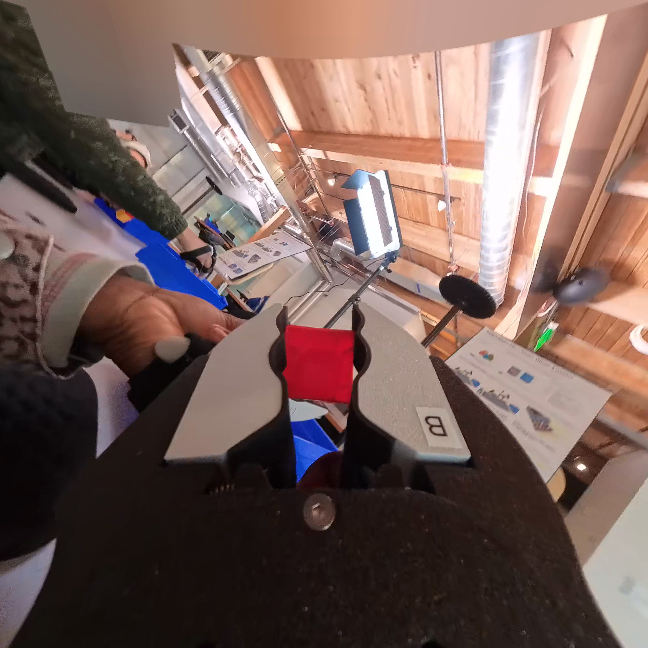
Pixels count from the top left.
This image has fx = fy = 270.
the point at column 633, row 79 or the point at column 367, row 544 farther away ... point at column 633, row 79
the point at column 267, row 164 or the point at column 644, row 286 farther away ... point at column 267, row 164
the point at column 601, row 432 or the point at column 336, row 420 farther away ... point at column 601, row 432
